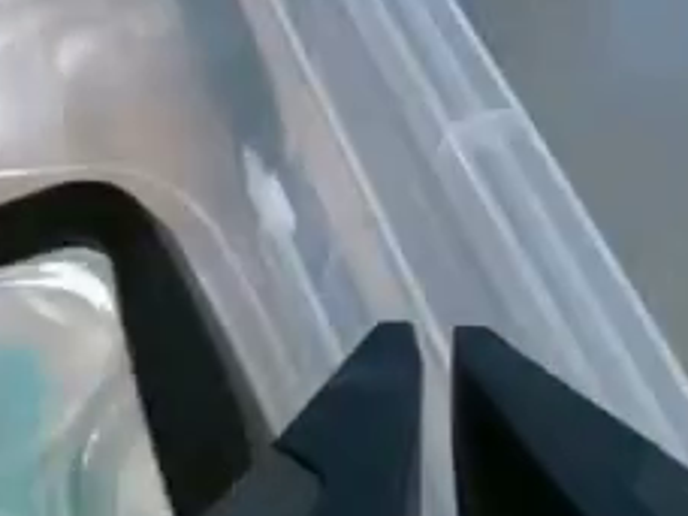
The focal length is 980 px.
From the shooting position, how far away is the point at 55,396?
11.69 inches

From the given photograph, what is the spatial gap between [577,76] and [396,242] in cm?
121.6

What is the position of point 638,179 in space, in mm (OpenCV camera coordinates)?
(421, -114, 1396)

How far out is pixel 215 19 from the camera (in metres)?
0.384

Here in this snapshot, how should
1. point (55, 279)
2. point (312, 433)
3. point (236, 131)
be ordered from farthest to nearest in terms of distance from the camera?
1. point (236, 131)
2. point (55, 279)
3. point (312, 433)

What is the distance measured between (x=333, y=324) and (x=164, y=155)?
88mm

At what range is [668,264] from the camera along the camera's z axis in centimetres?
133.0

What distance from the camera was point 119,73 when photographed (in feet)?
1.196

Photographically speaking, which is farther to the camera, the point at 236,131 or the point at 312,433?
the point at 236,131

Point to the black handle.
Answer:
[131,291]

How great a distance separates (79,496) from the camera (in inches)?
11.14

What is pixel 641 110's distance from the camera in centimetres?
146.3

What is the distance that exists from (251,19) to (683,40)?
4.357 ft

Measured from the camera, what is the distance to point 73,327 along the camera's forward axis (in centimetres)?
31.0

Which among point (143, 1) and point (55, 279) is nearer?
point (55, 279)

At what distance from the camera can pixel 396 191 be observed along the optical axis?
35.0 cm

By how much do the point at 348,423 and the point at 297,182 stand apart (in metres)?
0.272

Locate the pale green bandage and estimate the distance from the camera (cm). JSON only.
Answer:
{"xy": [1, 439], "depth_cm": 28.8}

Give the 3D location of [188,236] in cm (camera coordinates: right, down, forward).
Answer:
(-5.2, -0.8, 33.2)
